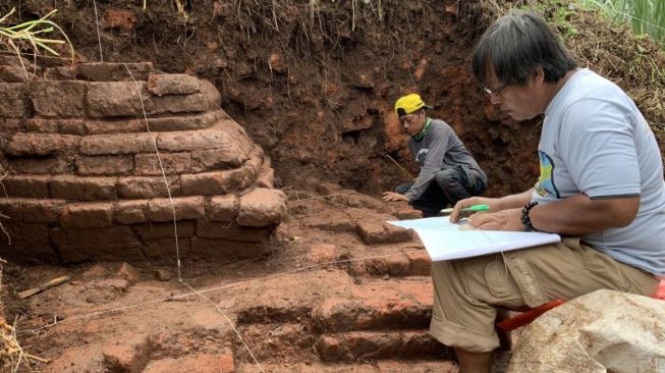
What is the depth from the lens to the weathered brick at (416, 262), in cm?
337.5
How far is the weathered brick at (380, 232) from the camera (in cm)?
377.3
